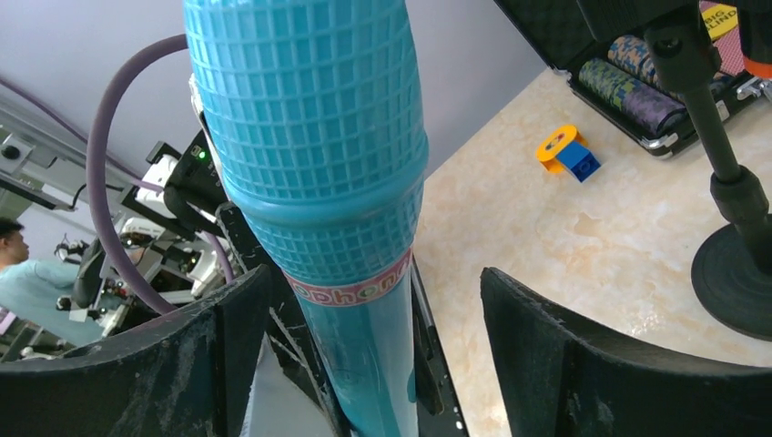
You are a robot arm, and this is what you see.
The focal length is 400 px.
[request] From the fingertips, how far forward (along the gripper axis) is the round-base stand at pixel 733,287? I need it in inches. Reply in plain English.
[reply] Around 3.4 inches forward.
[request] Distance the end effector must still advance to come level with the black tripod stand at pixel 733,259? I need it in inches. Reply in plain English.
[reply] 4.3 inches.
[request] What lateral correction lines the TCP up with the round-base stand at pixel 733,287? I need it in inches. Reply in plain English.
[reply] I'd say 11.6 inches to the right.
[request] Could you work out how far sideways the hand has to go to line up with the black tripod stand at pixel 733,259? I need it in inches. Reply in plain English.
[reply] Estimate: 11.8 inches to the right.
